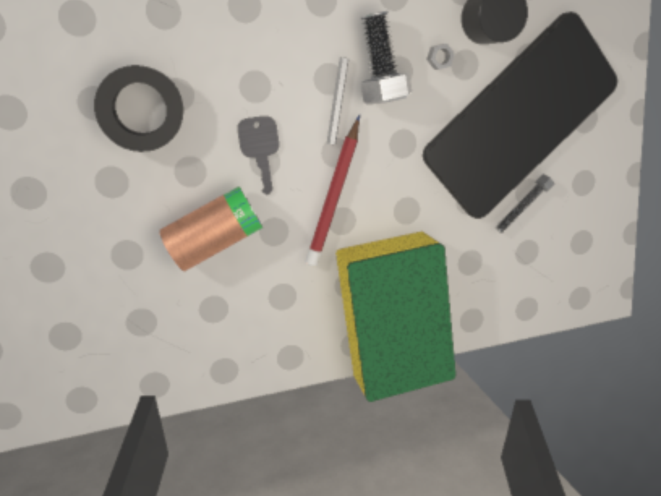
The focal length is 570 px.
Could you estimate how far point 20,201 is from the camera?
0.368 metres

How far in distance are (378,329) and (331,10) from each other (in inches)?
8.84

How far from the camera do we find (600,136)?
45.5 centimetres

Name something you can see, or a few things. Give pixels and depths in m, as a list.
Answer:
- bolt (384, 75): 0.375 m
- pencil (332, 195): 0.406 m
- key (260, 145): 0.391 m
- battery (209, 229): 0.369 m
- sponge (397, 313): 0.412 m

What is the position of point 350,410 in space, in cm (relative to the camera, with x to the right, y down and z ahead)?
(3.1, 24.8, 87.3)

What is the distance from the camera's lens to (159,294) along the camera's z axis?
40.7 centimetres

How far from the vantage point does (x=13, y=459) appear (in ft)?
2.758

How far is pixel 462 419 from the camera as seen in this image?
827mm

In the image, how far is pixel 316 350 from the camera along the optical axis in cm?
45.0

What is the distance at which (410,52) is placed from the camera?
39.9 centimetres

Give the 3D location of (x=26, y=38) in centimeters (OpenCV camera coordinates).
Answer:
(-18.5, -12.8, 34.2)

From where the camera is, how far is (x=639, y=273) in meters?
1.353

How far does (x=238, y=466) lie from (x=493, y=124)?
0.582 m
